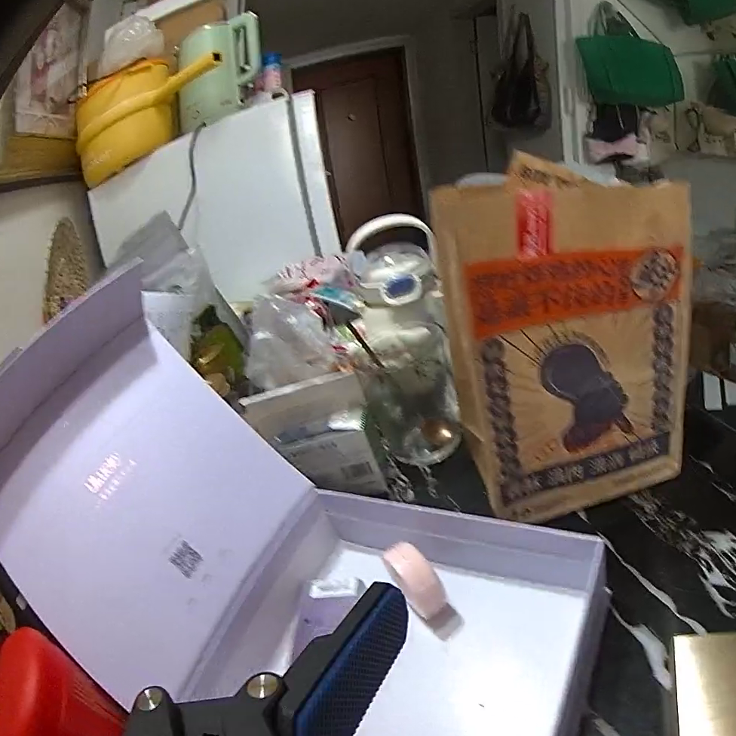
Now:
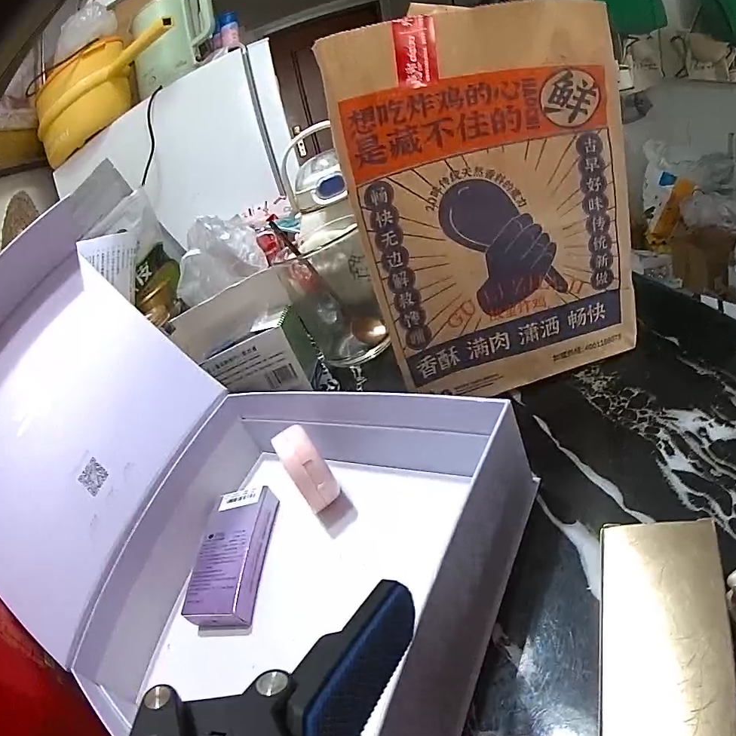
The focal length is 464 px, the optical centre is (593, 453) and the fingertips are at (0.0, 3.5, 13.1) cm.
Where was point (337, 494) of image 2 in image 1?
[445, 602]
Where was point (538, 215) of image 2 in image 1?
[617, 373]
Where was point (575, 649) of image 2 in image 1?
[647, 720]
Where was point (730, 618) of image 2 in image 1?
out of view
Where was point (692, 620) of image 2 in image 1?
out of view
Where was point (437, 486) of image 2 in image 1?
[534, 596]
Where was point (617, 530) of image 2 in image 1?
[682, 640]
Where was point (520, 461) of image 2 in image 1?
[603, 581]
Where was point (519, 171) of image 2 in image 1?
[607, 336]
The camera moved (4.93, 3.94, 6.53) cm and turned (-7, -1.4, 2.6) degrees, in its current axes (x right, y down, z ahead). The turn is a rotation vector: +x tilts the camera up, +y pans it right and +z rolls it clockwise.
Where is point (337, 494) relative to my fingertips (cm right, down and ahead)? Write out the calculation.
Match in image 1: (445, 602)
Lens distortion: too large to triangulate
Depth ~ 22.3 cm
Right of the camera ~ -13.9 cm
Down from the camera ~ 2.2 cm
Offset = (right, down, depth) - fingertips = (-13.9, 2.2, 22.3) - (0.0, 3.5, 13.1) = (-13.9, -1.3, 9.2) cm
Would the fingertips close on that exact spot? no
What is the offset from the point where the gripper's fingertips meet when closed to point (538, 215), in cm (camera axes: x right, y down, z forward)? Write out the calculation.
Match in image 1: (617, 373)
Lens distortion: too large to triangulate
Depth ~ 22.6 cm
Right of the camera ~ -3.0 cm
Down from the camera ~ -12.9 cm
Offset = (right, down, depth) - fingertips = (-3.0, -12.9, 22.6) - (0.0, 3.5, 13.1) = (-3.0, -16.4, 9.5) cm
Would the fingertips close on that exact spot? no
